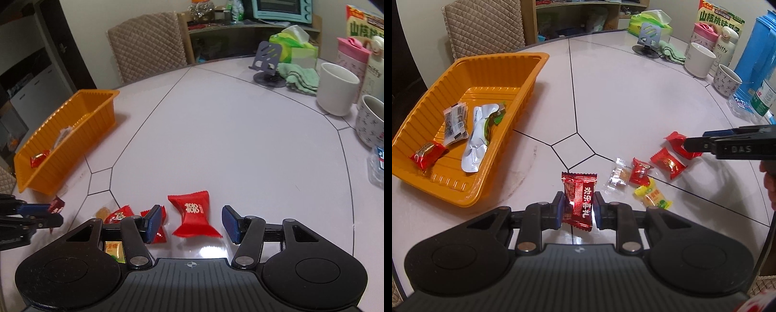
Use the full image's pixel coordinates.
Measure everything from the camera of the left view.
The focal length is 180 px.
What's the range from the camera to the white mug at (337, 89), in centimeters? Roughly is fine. Roughly 21 cm from the viewpoint.
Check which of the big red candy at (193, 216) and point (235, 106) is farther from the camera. It would be point (235, 106).
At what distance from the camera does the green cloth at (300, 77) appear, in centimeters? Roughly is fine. Around 30 cm.
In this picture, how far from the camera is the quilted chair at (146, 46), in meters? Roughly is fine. Around 0.86 m.
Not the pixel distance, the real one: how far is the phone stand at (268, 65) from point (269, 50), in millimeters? Around 37 mm, point to point.
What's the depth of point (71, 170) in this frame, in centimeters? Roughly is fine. It's about 30 cm away.
